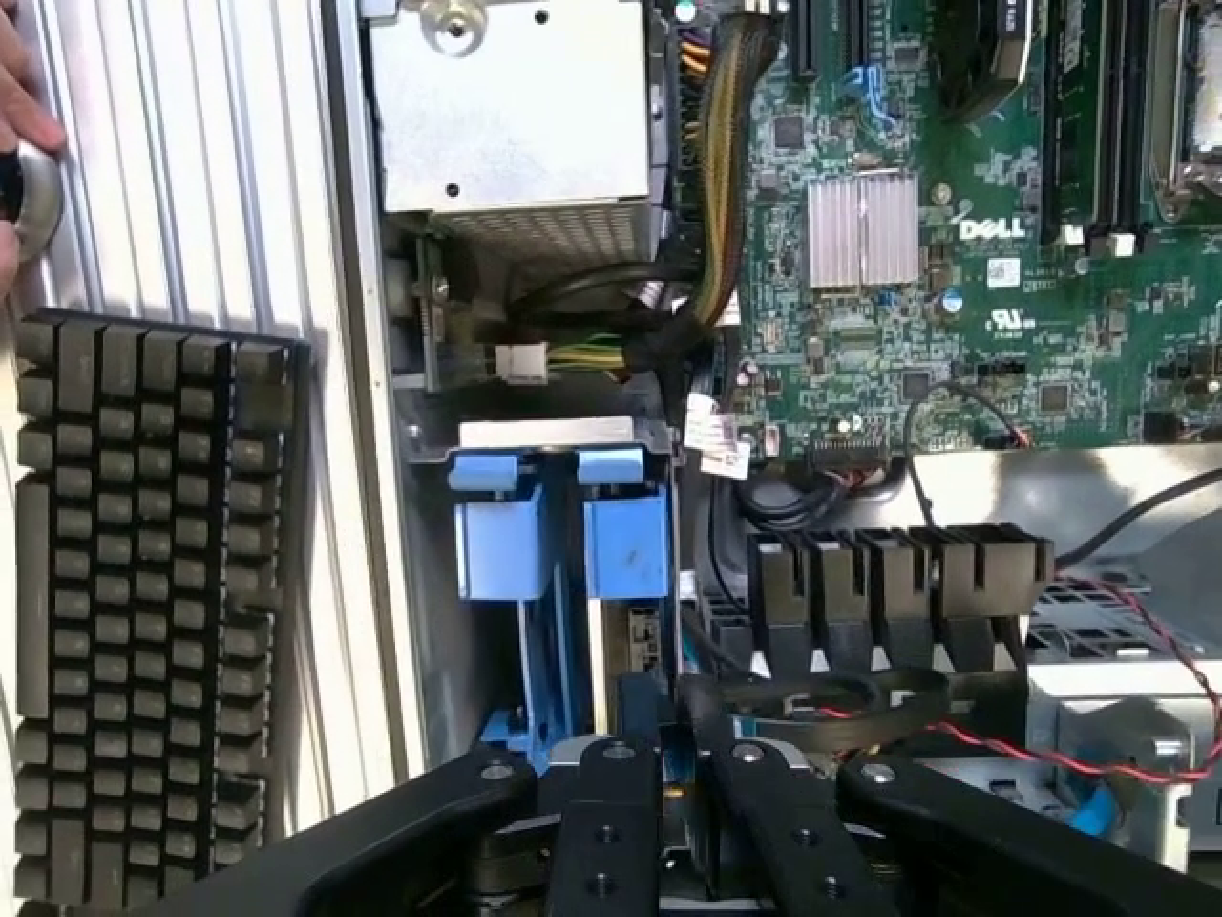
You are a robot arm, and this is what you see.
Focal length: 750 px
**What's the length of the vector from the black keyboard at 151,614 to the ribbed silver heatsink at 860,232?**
The distance separating the black keyboard at 151,614 and the ribbed silver heatsink at 860,232 is roughly 35.4 centimeters.

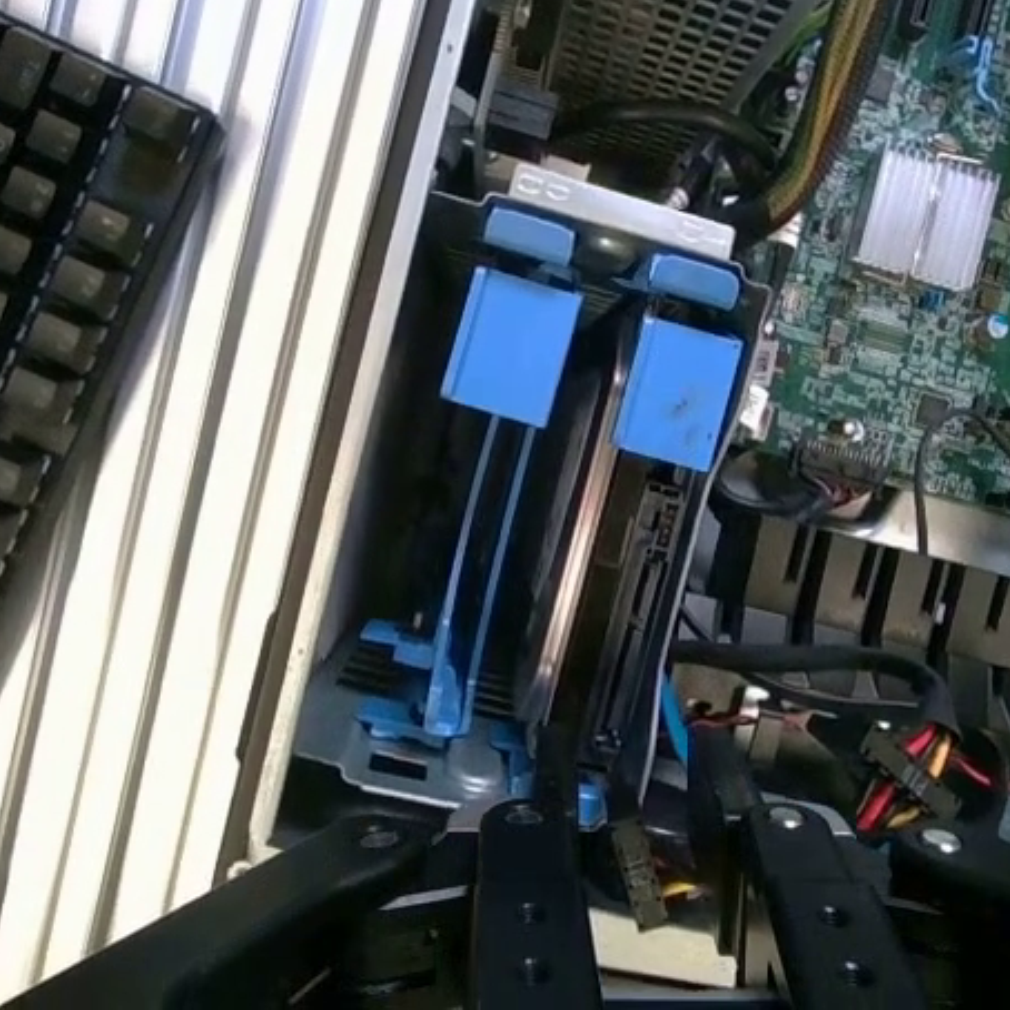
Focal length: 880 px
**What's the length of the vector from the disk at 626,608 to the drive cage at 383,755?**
The distance separating the disk at 626,608 and the drive cage at 383,755 is roughly 6.1 centimeters.

